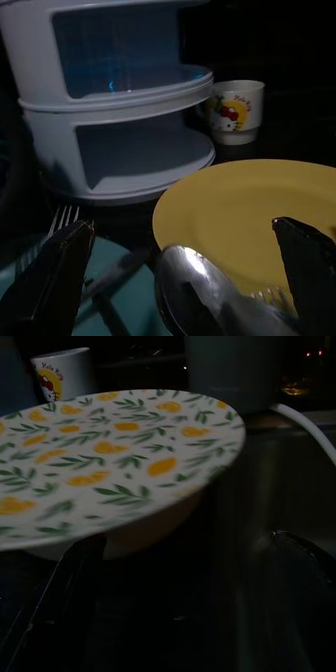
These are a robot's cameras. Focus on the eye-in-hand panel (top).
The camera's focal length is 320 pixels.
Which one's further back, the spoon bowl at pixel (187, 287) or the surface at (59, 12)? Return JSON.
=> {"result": "surface at (59, 12)"}
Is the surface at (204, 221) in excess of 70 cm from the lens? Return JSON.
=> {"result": false}
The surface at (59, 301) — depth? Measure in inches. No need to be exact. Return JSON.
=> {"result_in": 3}
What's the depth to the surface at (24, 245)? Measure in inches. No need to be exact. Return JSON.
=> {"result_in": 11}
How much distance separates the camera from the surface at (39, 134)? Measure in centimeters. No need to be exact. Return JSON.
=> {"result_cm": 34}
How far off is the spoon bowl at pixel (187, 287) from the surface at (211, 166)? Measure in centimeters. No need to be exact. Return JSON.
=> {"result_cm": 20}
